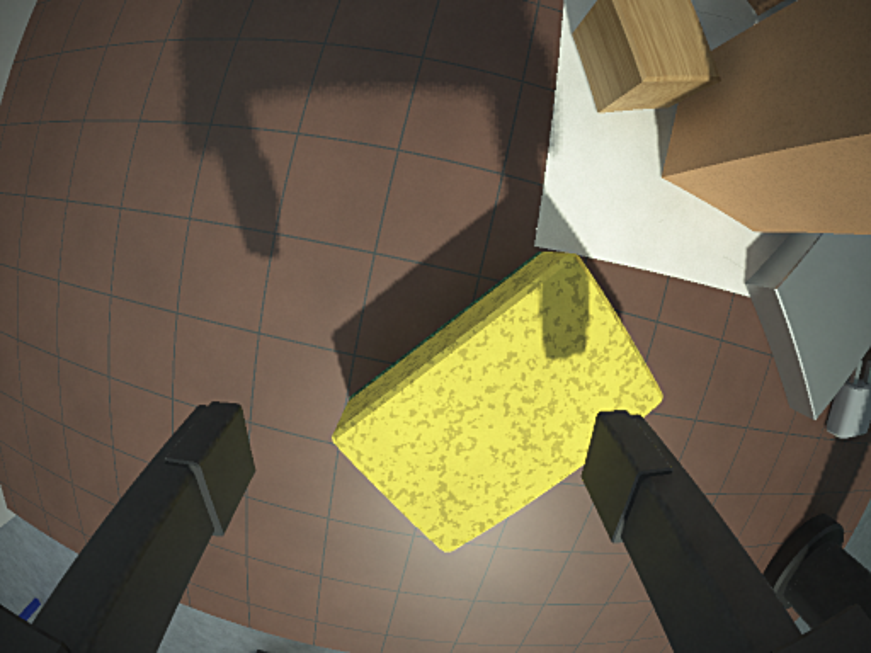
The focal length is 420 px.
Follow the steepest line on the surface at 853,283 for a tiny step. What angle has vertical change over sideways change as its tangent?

roughly 0°

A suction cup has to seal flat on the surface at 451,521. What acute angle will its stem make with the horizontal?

roughly 90°

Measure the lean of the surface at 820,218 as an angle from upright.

roughly 0°

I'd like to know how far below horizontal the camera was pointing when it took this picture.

roughly 79°

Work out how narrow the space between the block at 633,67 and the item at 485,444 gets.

roughly 68 mm

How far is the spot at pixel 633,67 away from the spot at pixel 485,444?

roughly 145 mm

